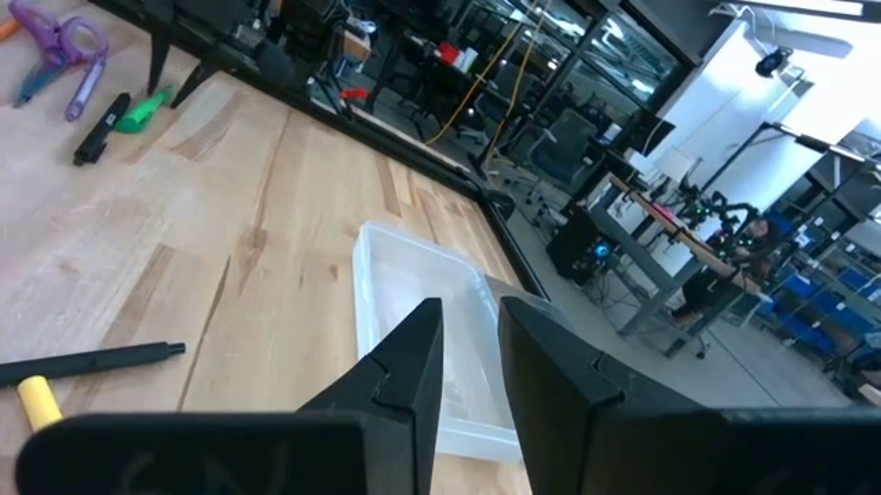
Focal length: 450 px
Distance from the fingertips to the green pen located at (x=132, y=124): 40.0 centimetres.
